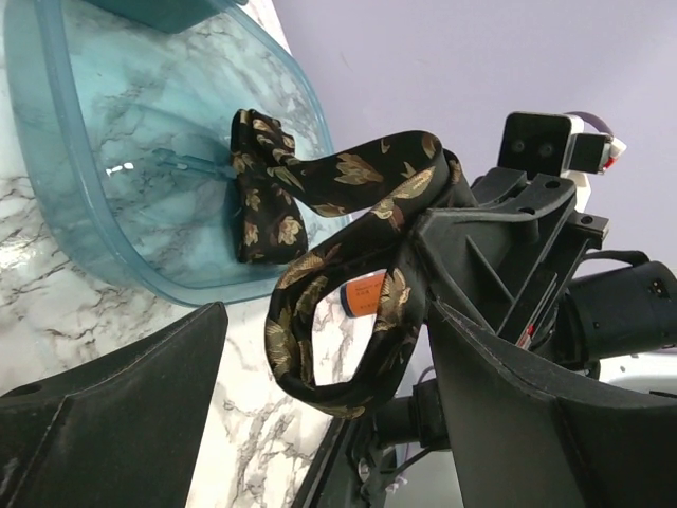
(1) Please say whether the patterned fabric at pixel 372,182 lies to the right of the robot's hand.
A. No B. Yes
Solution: B
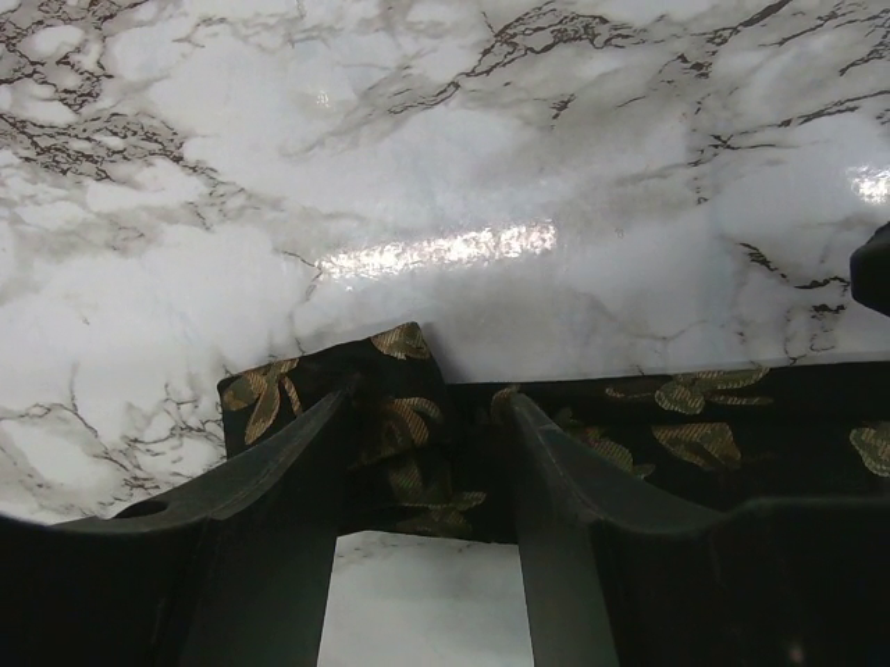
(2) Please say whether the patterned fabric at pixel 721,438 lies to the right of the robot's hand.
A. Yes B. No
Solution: A
